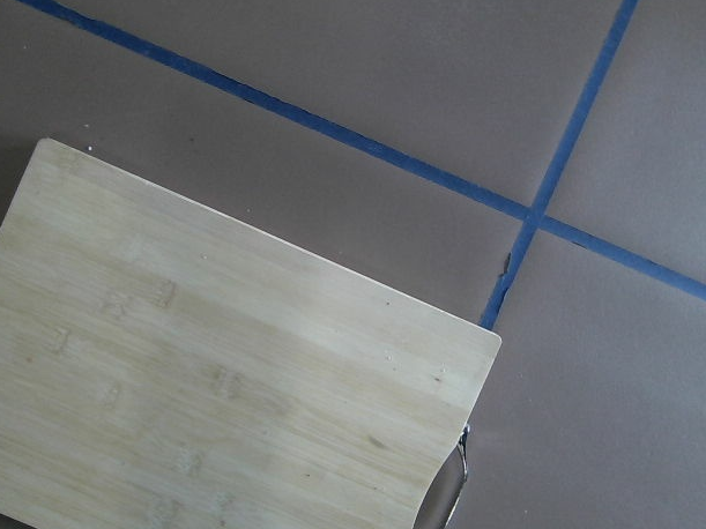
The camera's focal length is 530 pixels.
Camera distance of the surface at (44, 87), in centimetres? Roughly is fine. Around 37 cm.
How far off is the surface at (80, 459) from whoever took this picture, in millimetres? It's 361 mm away.
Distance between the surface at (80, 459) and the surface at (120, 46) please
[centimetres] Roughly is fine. Close to 28 cm.
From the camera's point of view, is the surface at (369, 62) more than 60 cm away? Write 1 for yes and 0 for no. 0
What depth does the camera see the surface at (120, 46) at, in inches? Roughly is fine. The surface at (120, 46) sits about 14 in away.
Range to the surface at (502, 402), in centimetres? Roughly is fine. About 38 cm from the camera.
